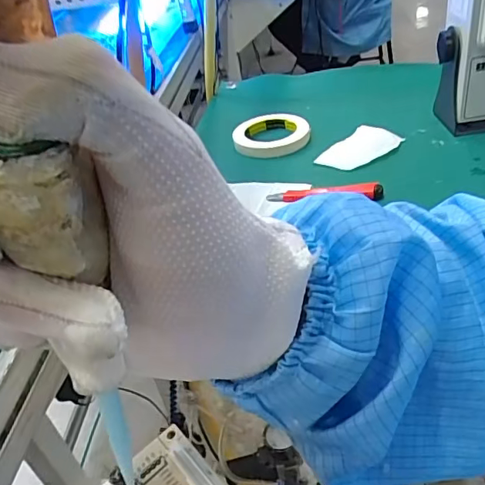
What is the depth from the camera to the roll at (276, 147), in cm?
70.3
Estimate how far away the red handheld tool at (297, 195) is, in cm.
57.0
